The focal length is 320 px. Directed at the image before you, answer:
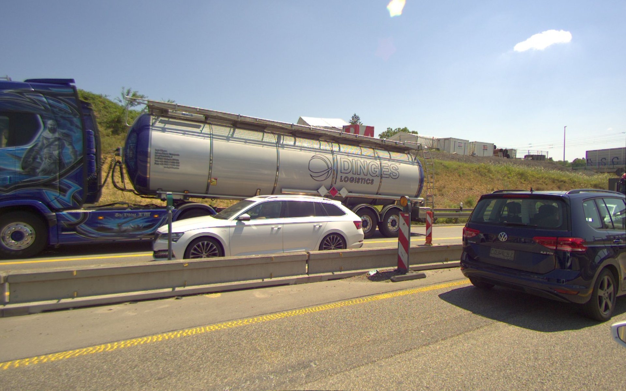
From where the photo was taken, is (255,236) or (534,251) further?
(255,236)

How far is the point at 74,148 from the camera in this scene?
7575mm

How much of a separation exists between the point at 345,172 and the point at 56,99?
8089 mm

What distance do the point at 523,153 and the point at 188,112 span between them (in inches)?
2846

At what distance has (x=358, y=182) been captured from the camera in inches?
453

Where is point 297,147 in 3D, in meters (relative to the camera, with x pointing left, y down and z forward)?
(0.57, -1.58, 10.43)

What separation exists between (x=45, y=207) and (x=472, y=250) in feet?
31.0

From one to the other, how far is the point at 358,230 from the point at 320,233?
3.29 ft

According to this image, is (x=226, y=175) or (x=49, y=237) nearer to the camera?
(x=49, y=237)

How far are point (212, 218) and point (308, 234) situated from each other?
6.77ft

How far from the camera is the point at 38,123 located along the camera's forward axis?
24.1 feet

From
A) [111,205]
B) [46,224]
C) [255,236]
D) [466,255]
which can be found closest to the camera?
[466,255]

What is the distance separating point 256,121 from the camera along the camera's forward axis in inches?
404

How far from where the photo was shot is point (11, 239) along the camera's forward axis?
7.45 m

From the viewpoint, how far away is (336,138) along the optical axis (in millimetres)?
11827

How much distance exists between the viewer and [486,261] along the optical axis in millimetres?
3930

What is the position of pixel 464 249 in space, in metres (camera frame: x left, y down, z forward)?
(-1.88, 0.63, 4.05)

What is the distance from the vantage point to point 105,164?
7872 mm

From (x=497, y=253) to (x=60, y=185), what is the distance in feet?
29.2

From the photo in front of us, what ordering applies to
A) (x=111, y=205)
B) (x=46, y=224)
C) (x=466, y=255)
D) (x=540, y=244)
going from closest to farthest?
(x=540, y=244) → (x=466, y=255) → (x=46, y=224) → (x=111, y=205)

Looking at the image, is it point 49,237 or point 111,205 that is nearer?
point 49,237

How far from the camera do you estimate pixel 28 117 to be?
7.31 m

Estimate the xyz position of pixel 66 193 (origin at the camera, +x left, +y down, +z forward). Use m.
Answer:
(5.84, -0.09, 7.54)
